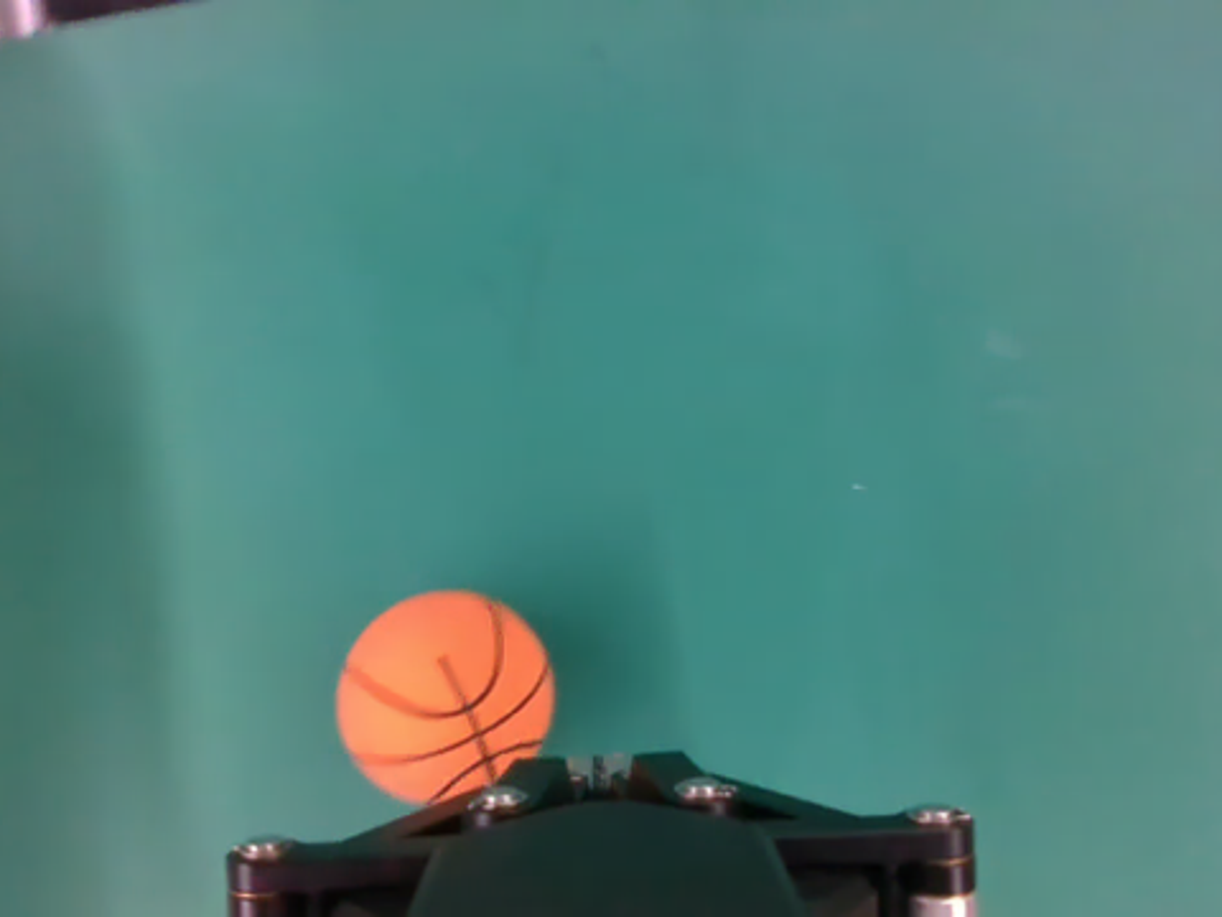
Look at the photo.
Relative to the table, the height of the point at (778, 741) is 0.0 cm.
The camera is 35.2 cm above the table.
